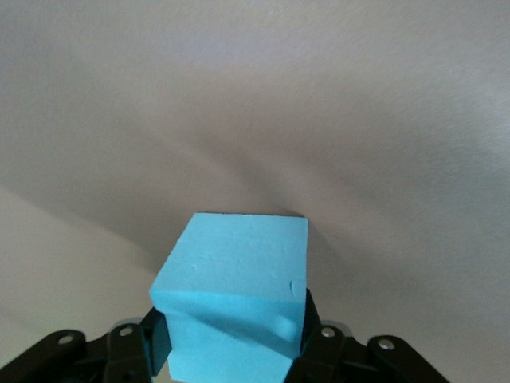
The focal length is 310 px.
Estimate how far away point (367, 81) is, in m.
0.13
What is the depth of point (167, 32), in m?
0.13
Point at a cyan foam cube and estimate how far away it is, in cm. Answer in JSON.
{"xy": [229, 287], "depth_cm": 12.2}
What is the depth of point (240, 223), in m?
0.16
